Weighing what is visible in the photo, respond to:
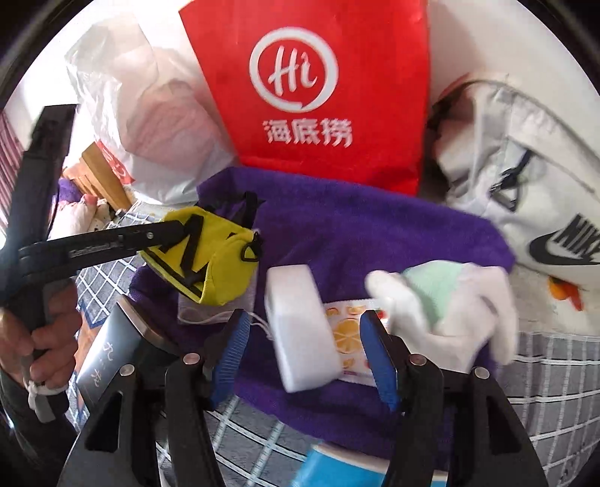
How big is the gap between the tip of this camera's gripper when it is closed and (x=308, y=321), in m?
0.006

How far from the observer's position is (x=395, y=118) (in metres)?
0.157

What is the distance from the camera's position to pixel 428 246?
19.8 cm

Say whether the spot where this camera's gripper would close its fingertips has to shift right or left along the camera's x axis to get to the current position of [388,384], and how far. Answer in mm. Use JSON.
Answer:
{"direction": "right", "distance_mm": 30}

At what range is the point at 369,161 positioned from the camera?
202mm

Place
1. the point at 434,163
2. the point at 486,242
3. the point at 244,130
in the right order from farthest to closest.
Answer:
the point at 244,130, the point at 434,163, the point at 486,242

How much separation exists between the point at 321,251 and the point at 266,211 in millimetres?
91

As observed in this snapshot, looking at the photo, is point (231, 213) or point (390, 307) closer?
point (390, 307)

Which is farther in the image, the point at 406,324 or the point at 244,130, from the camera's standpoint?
the point at 244,130

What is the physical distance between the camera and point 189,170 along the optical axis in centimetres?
27.1

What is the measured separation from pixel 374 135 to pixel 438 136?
0.269ft

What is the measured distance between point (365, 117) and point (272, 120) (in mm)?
97

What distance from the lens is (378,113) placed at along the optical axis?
16.0 centimetres

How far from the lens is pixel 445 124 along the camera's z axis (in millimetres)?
185

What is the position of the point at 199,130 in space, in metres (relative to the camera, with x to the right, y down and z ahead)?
(-0.140, -0.167, 0.252)

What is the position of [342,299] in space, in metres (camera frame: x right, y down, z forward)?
(0.032, 0.038, 0.192)

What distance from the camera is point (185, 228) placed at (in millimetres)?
186

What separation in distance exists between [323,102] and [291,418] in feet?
0.795

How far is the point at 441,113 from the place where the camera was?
189mm

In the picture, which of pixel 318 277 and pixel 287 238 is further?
pixel 287 238

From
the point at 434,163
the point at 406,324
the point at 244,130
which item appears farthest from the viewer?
the point at 244,130

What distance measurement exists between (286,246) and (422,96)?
0.191 meters

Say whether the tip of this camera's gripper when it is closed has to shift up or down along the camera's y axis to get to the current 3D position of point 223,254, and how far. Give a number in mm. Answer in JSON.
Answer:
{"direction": "up", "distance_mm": 37}

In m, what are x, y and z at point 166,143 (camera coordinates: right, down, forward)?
(-0.175, -0.142, 0.230)

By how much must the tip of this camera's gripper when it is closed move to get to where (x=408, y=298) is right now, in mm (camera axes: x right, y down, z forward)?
(67, -8, 10)

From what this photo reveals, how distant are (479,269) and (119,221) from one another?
535mm

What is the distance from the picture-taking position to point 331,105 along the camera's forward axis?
0.557 ft
